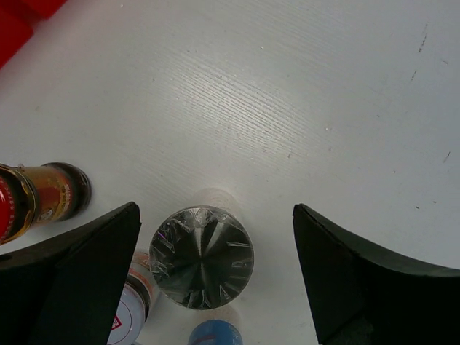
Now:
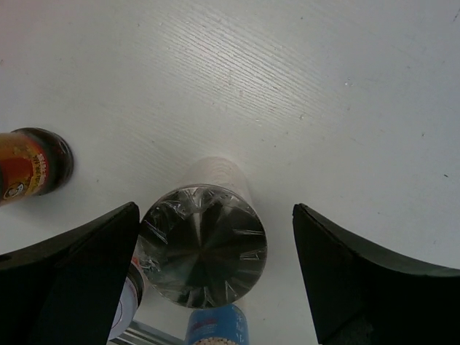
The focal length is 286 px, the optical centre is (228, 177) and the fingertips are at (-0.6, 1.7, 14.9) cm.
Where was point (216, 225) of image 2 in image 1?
[213, 238]
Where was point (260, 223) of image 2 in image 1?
[248, 239]
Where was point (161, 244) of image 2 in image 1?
[169, 253]
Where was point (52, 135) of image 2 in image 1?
[76, 169]
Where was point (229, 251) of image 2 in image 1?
[223, 260]
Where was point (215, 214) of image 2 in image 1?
[212, 229]
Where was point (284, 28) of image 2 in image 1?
[274, 83]
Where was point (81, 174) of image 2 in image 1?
[97, 203]
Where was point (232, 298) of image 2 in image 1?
[225, 300]
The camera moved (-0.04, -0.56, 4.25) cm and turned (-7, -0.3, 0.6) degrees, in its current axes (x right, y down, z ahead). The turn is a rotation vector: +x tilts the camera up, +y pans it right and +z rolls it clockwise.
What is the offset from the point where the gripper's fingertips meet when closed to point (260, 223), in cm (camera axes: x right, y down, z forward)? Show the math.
Same point in image 1: (248, 239)
Lens distortion: small
With the camera's turn undone = (248, 239) rotated by (7, 0.3, -0.6) degrees = (250, 203)
Disparity in y = 203 − 223 = -20 px
Pixels from centre = 203 − 177 = 26 px
Depth = (focal length × move down − pixels from centre × move ahead) / disparity = (286 × (-0.56) − 26 × 4.25) / (-20) = (-160.16 − 110.5) / (-20) = -270.66 / (-20) = 13.5 cm
Right of the camera = (x − centre x) × depth / focal length = (260 − 228) × 13.5 / 286 = 1.5 cm
Down from the camera = (y − centre y) × depth / focal length = (223 − 177) × 13.5 / 286 = 2.2 cm
From the fingertips = (right, down, depth) − fingertips = (1.5, 2.2, 13.5) − (-0.6, 1.7, 14.9) = (2.1, 0.5, -1.4) cm
Between the fingers? maybe
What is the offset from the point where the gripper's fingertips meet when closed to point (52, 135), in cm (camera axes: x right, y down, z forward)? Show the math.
Same point in image 1: (76, 169)
Lens distortion: small
With the camera's turn undone = (76, 169) rotated by (7, 0.3, -0.6) degrees = (76, 135)
Disparity in x = 76 − 52 = 24 px
Pixels from centre = 76 − 228 = -152 px
Depth = (focal length × move right − pixels from centre × move ahead) / disparity = (286 × (-0.04) − (-152) × 4.25) / 24 = (-11.44 − (-646)) / 24 = 634.56 / 24 = 26.4 cm
Right of the camera ≈ -16.4 cm
Down from the camera ≈ -3.9 cm
From the fingertips = (right, down, depth) − fingertips = (-16.4, -3.9, 26.4) − (-0.6, 1.7, 14.9) = (-15.8, -5.6, 11.5) cm
Between the fingers? no
